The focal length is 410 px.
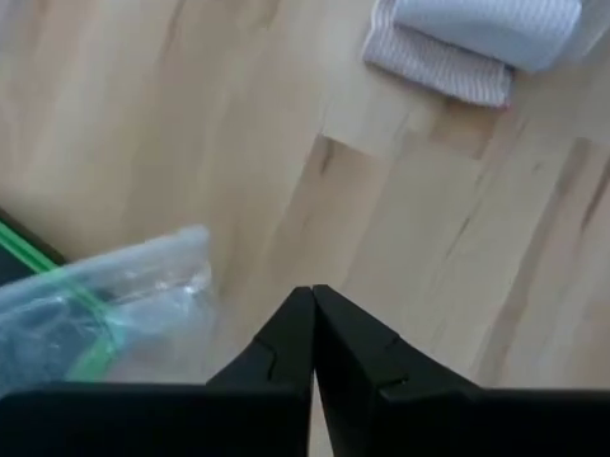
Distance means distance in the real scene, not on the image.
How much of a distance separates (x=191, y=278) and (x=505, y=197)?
0.177m

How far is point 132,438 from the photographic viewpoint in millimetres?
34

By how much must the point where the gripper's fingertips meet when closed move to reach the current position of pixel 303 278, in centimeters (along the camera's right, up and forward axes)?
(-0.2, -0.7, 11.3)

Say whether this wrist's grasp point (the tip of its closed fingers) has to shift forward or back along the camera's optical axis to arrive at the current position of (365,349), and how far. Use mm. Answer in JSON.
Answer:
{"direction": "back", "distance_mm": 40}

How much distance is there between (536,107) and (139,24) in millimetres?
218

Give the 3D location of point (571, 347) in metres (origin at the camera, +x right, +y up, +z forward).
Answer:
(0.152, -0.068, 0.248)

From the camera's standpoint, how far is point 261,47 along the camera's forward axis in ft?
0.699

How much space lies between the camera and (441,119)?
230mm

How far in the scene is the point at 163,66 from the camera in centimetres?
20.6

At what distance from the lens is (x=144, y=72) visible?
20.5 cm

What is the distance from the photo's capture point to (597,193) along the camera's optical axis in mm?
245

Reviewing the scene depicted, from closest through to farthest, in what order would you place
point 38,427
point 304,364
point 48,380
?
1. point 38,427
2. point 304,364
3. point 48,380

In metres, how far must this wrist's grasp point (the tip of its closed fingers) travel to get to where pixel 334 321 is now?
0.028

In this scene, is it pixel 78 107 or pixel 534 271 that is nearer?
pixel 78 107

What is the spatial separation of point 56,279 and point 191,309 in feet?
0.218

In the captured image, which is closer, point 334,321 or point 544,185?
point 334,321

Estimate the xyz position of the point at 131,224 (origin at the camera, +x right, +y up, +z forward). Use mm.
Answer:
(-91, 2, 208)

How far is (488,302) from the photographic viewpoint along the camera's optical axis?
0.239 m

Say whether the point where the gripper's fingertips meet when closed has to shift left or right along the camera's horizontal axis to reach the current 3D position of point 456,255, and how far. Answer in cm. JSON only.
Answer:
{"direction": "right", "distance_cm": 8.3}

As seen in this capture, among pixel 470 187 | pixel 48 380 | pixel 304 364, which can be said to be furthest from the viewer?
pixel 470 187

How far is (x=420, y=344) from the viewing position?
0.769ft

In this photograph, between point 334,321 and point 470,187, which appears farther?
point 470,187

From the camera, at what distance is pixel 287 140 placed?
218mm

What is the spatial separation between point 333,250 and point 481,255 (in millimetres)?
83

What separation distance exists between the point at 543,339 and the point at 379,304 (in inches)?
3.90

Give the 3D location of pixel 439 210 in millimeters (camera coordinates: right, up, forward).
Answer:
(73, 10, 232)

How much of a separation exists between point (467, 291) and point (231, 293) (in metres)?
0.130
